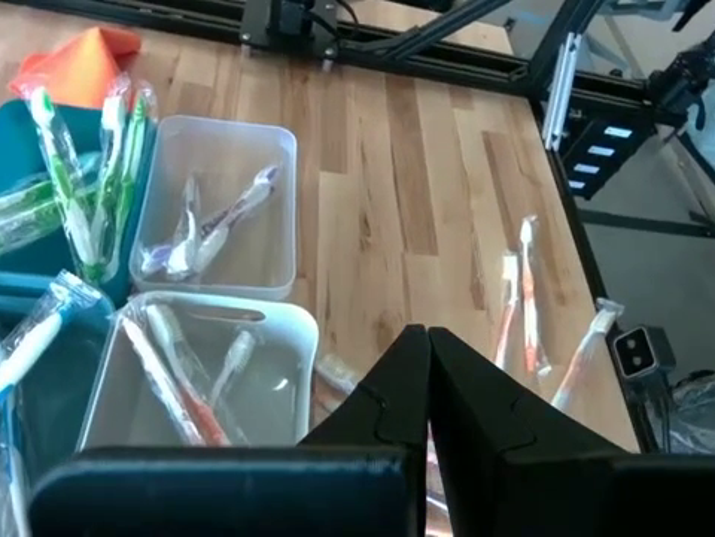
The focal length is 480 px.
Compute the depth of the surface at (x=230, y=173) in camera coordinates. Answer: about 514 millimeters
The surface at (x=593, y=330) — depth? Answer: about 505 millimeters
Is the surface at (x=681, y=425) less than 200 millimeters out from the lens? Reply YES or NO. Answer: NO
The surface at (x=301, y=30): how much farther than the surface at (x=12, y=266)? Answer: about 261 millimeters
What depth does the camera see the surface at (x=321, y=475) at? Answer: about 34 millimeters
Could you work out the distance between the surface at (x=321, y=475) and the surface at (x=681, y=425)? Answer: about 538 millimeters
Distance from camera to the surface at (x=609, y=313): does it exceed 750 millimeters? Reply YES or NO. Answer: NO
If you measured straight from the surface at (x=301, y=30) to the surface at (x=593, y=330) with a ruler, what would you get? Answer: about 512 millimeters
